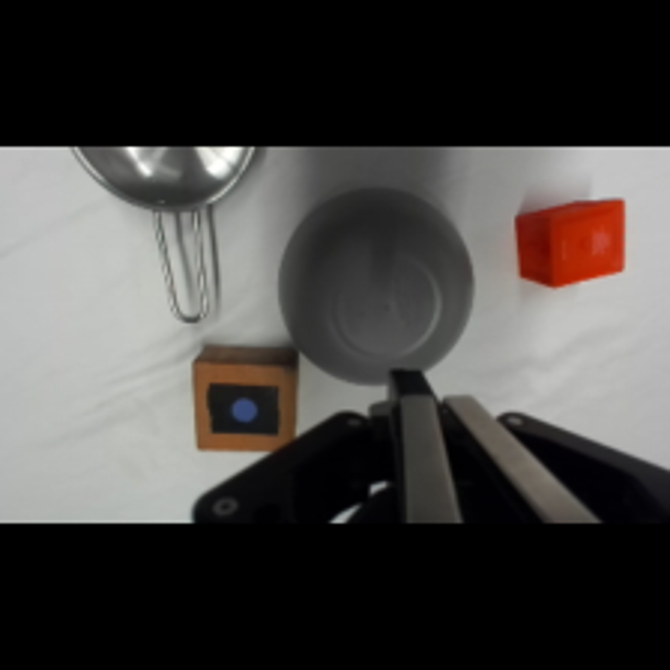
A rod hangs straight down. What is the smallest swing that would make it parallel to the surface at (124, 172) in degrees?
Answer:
29 deg
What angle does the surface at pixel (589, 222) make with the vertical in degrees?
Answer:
87 deg
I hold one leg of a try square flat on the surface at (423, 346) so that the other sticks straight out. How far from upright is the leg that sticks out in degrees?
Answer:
15 deg
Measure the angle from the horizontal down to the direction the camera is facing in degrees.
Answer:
73 deg
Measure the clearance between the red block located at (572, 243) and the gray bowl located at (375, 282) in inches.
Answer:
2 in
